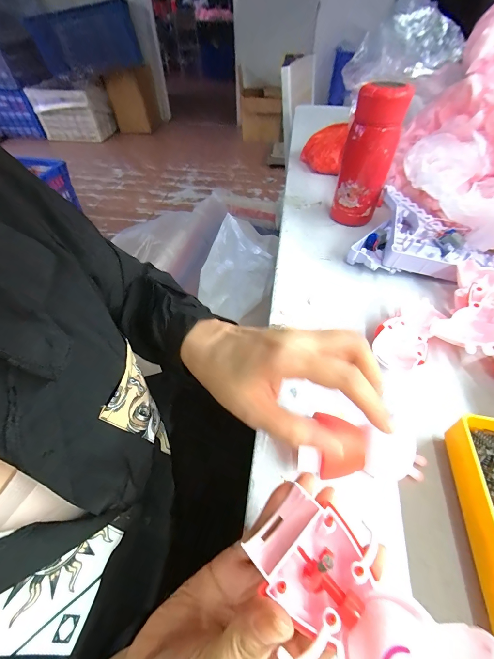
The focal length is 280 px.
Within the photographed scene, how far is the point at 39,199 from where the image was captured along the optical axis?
0.697 feet

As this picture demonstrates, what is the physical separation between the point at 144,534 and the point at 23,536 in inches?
4.12

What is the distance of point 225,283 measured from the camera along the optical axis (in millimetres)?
746

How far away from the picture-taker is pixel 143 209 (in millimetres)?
2132

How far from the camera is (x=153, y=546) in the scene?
243mm

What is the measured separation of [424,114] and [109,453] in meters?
0.650

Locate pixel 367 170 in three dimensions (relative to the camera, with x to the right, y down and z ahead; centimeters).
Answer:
(18.9, -25.0, 44.2)

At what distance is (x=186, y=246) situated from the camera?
100.6 cm

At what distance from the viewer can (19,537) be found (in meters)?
0.159

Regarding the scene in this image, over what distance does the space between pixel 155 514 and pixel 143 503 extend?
2.2cm

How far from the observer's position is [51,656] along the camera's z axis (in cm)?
16.7

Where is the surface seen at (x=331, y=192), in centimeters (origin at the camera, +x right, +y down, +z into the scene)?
(16.8, -27.5, 56.3)

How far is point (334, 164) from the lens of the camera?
1.926 feet

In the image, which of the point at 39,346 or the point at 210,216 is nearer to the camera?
the point at 39,346

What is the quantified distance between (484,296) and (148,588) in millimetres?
425

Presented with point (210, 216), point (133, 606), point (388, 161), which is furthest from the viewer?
point (210, 216)

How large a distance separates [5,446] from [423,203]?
0.572m

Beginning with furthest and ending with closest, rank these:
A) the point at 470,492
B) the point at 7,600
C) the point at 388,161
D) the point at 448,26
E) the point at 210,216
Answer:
the point at 210,216
the point at 448,26
the point at 388,161
the point at 470,492
the point at 7,600

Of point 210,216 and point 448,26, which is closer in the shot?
point 448,26

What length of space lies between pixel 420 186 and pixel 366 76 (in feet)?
0.704

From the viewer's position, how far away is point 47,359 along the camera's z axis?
0.554ft

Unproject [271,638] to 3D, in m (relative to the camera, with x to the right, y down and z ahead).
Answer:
(0.010, 0.123, 0.112)
